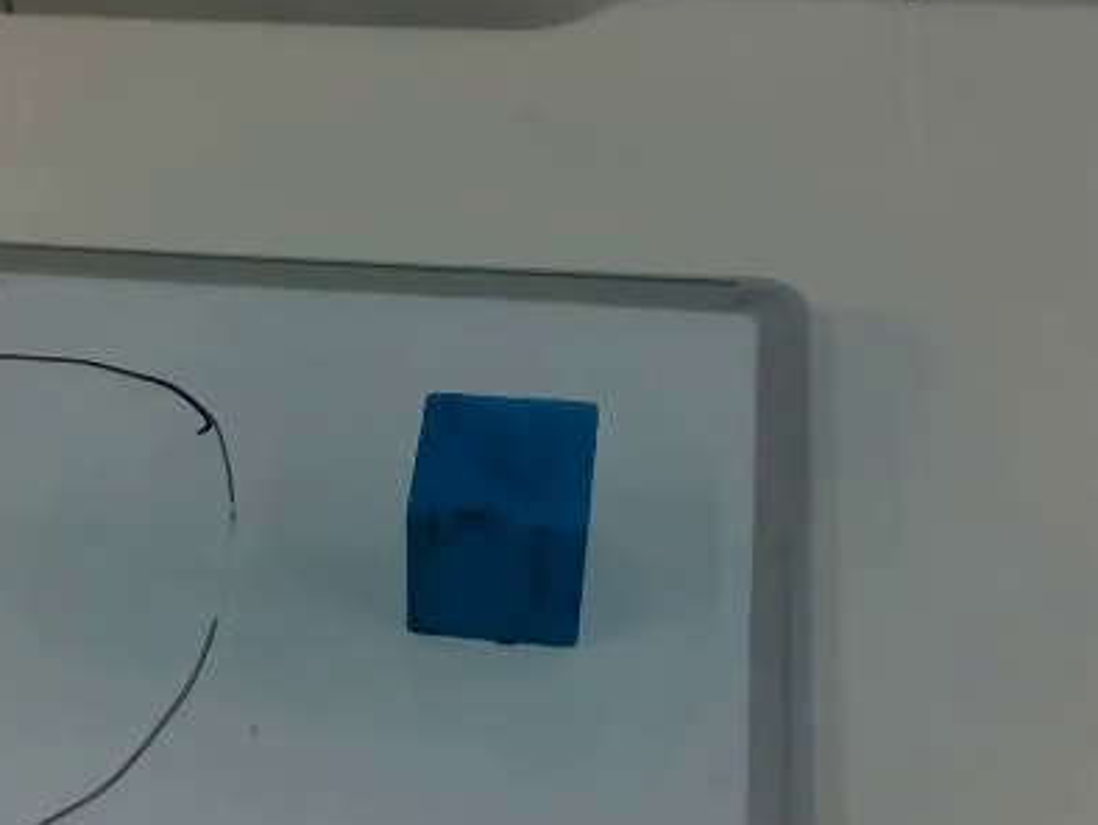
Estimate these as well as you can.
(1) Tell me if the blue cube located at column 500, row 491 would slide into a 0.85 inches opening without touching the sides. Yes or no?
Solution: no
